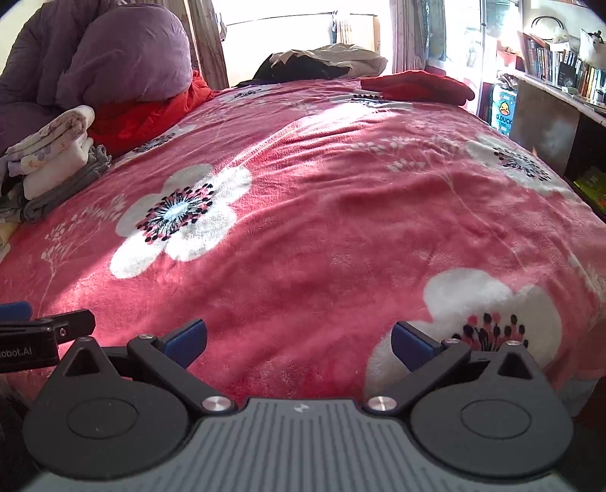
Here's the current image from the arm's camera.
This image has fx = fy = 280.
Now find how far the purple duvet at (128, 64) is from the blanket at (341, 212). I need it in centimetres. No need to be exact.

69 centimetres

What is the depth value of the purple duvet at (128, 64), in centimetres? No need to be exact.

50 centimetres

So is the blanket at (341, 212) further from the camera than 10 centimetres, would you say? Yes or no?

Yes

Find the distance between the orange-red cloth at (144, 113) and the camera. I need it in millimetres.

637 millimetres

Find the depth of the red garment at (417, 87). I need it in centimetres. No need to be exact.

66 centimetres

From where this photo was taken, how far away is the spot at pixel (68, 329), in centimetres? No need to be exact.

13 centimetres

